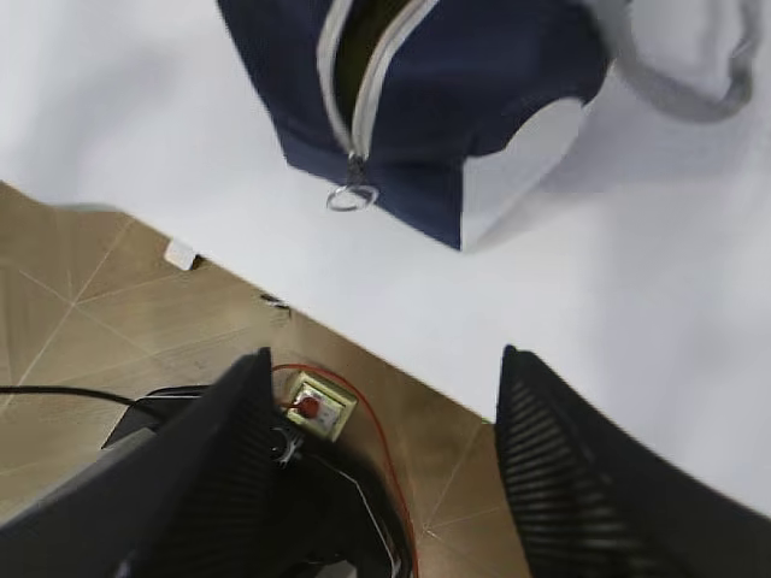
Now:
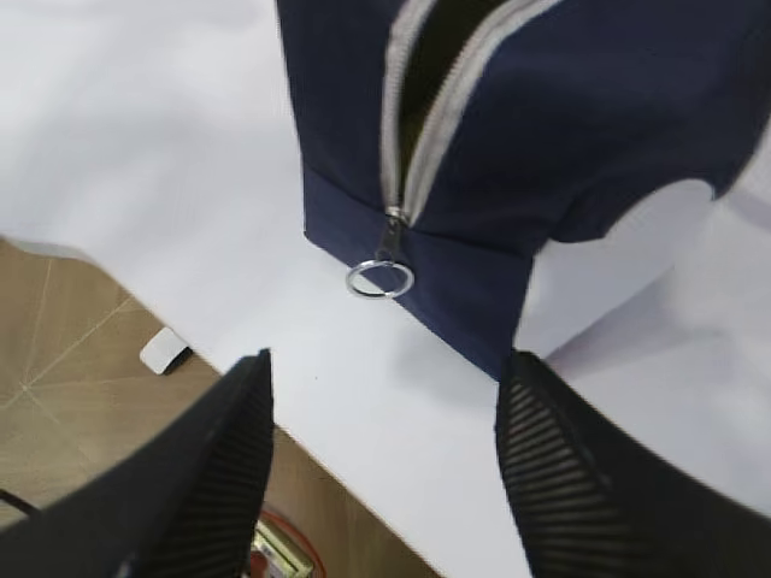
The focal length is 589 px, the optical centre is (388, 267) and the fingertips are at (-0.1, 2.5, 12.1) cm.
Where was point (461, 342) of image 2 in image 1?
[424, 230]
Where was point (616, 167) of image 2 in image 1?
[498, 111]
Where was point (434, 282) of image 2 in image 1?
[393, 192]
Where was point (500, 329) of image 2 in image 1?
[450, 217]
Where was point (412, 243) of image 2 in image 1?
[370, 170]
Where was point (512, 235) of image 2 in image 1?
[440, 158]
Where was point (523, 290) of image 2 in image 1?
[460, 191]
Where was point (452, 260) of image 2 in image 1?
[402, 178]
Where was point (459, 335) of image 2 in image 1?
[421, 226]
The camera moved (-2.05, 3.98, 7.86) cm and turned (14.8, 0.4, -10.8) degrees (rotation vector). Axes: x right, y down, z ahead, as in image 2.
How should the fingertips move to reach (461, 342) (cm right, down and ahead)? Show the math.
Same point in image 1: (424, 230)
Lens distortion: small
Without the rotation = (424, 230) rotated by (-14.8, -0.4, 10.8) degrees = (412, 390)
Shift in x = 412 − 461 = -49 px
Pixels from centre = 412 − 388 = 24 px
Depth = (focal length × move right − pixels from centre × move ahead) / shift = (589 × (-2.05) − 24 × 7.86) / (-49) = (-1207.45 − 188.64) / (-49) = -1396.09 / (-49) = 28.5 cm
Right of the camera = (x − centre x) × depth / focal length = (461 − 388) × 28.5 / 589 = 3.5 cm
Down from the camera = (y − centre y) × depth / focal length = (342 − 267) × 28.5 / 589 = 3.6 cm
From the fingertips = (right, down, depth) − fingertips = (3.5, 3.6, 28.5) − (-0.1, 2.5, 12.1) = (3.6, 1.1, 16.4) cm
Between the fingers? no
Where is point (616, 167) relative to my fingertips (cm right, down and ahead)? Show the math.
Same point in image 1: (498, 111)
Lens distortion: small
Without the rotation = (498, 111) rotated by (-14.8, -0.4, 10.8) degrees = (503, 288)
Shift in y = 288 − 167 = 121 px
Pixels from centre = 288 − 267 = 21 px
Depth = (focal length × move down − pixels from centre × move ahead) / shift = (589 × 3.98 − 21 × 7.86) / 121 = (2344.22 − 165.06) / 121 = 2179.16 / 121 = 18.0 cm
Right of the camera = (x − centre x) × depth / focal length = (616 − 388) × 18.0 / 589 = 7.0 cm
Down from the camera = (y − centre y) × depth / focal length = (167 − 267) × 18.0 / 589 = -3.1 cm
From the fingertips = (right, down, depth) − fingertips = (7.0, -3.1, 18.0) − (-0.1, 2.5, 12.1) = (7.1, -5.6, 5.9) cm
Between the fingers? no
